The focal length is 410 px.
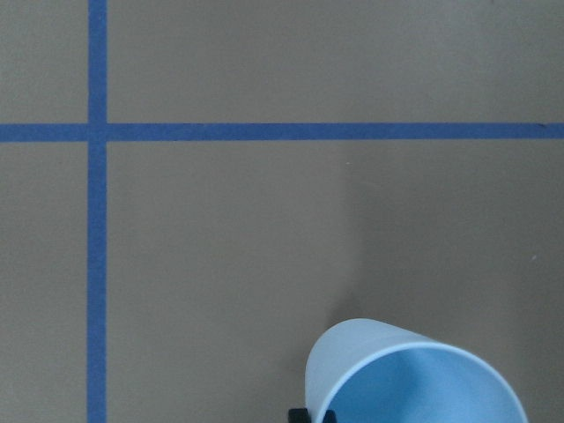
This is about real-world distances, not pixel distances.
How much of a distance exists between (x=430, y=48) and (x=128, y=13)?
180 millimetres

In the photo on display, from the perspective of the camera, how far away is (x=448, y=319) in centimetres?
24.7

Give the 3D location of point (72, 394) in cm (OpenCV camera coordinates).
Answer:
(-11.3, 9.8, 22.0)

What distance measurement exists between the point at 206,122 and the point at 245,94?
0.028m

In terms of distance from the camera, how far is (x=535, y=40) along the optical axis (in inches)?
10.30

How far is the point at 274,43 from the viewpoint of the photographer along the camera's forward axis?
24.0cm

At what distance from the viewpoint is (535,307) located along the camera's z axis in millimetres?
254

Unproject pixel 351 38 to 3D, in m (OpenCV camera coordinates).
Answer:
(0.042, -0.105, 0.246)

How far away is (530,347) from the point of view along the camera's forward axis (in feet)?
0.831

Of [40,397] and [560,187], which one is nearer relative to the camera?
[40,397]

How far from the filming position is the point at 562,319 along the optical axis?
0.256m

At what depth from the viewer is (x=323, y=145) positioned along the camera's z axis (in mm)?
242

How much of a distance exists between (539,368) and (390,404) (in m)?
0.107

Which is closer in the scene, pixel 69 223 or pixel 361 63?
pixel 69 223

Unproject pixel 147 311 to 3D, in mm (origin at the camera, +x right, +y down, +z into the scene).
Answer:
(-74, 54, 226)

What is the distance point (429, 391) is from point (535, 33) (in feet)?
0.759

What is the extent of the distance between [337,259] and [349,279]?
1.4cm

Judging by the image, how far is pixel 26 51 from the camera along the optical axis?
0.733 feet

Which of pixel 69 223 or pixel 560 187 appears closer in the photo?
pixel 69 223

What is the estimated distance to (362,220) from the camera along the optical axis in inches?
9.56

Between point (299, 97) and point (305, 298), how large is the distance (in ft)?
0.386
